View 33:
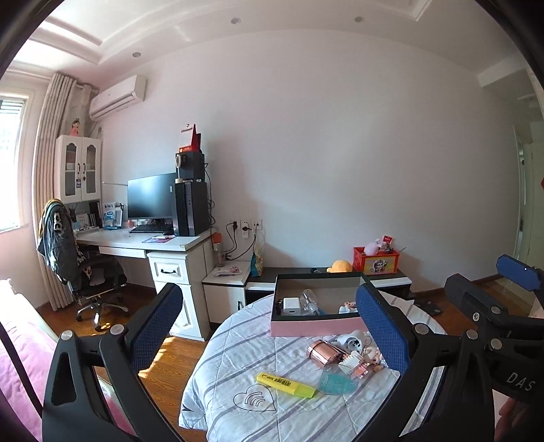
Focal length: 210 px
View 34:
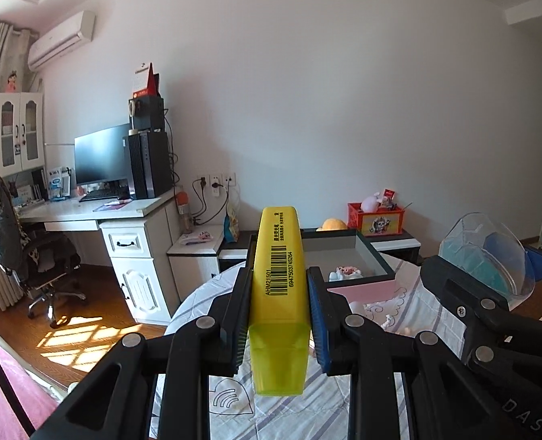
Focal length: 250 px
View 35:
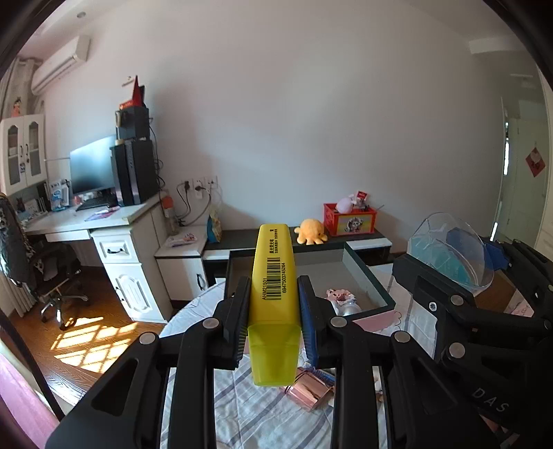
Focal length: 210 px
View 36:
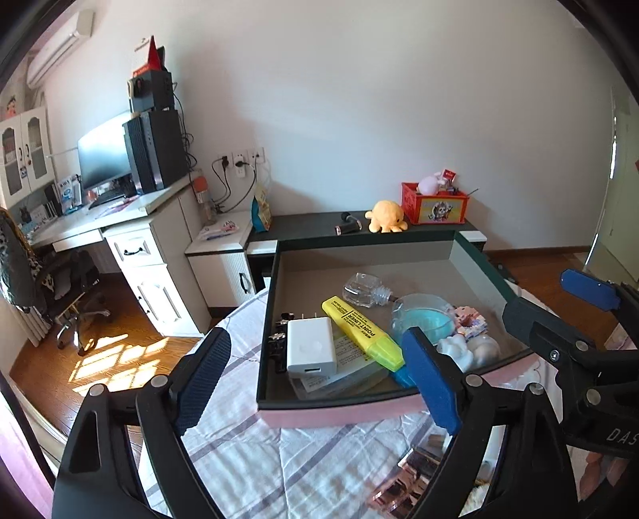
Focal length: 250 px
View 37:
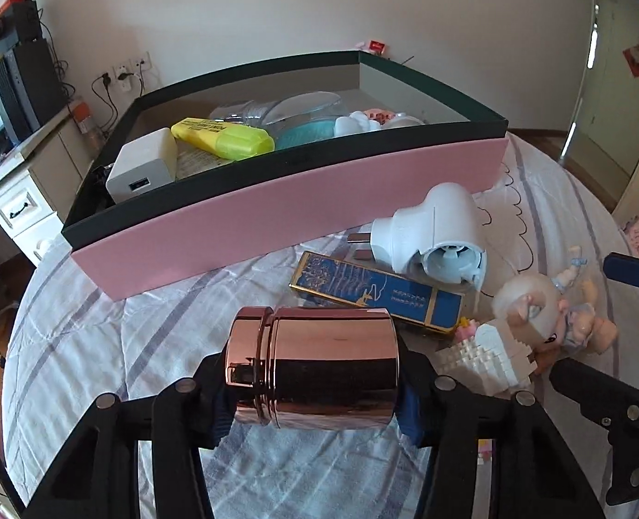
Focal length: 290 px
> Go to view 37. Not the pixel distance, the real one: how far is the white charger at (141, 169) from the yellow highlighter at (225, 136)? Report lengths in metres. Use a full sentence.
The segment joining the white charger at (141, 169) and the yellow highlighter at (225, 136) has a length of 0.05 m.
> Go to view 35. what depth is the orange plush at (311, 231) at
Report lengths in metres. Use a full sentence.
The camera's distance to the orange plush at (311, 231) comes out to 1.23 m.
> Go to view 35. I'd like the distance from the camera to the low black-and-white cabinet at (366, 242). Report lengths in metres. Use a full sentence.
Relative to the camera, the low black-and-white cabinet at (366, 242) sits at a depth of 1.25 m.
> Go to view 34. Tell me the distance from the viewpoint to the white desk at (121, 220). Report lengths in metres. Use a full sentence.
The white desk at (121, 220) lies at roughly 1.08 m from the camera.
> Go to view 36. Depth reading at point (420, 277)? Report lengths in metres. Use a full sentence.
Point (420, 277) sits 0.33 m from the camera.
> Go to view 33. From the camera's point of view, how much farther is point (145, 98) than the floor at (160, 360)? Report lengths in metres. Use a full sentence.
Point (145, 98) sits deeper in the scene than the floor at (160, 360), by 0.56 m.
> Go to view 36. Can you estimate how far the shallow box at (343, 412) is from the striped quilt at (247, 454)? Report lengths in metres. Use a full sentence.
Going straight from the striped quilt at (247, 454) to the shallow box at (343, 412) covers 0.09 m.
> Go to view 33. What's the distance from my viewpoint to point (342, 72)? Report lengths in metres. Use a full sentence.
In camera coordinates, point (342, 72) has a depth of 1.37 m.
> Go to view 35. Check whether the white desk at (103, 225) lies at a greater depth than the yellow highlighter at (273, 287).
Yep
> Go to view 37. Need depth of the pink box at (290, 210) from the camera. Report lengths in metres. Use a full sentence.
The scene depth at the pink box at (290, 210) is 0.14 m.
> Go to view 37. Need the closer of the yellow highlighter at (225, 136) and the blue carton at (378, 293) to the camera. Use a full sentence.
Comparing the yellow highlighter at (225, 136) and the blue carton at (378, 293), the smaller distance from the camera belongs to the blue carton.
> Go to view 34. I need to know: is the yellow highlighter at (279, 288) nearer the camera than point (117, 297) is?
Yep
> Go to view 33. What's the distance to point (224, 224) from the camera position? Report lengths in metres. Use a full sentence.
Looking through the camera, point (224, 224) is about 1.65 m away.
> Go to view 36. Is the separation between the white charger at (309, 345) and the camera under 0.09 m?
Nope
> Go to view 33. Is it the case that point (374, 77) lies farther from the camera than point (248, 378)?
Yep
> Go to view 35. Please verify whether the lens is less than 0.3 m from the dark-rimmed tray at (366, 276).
Nope
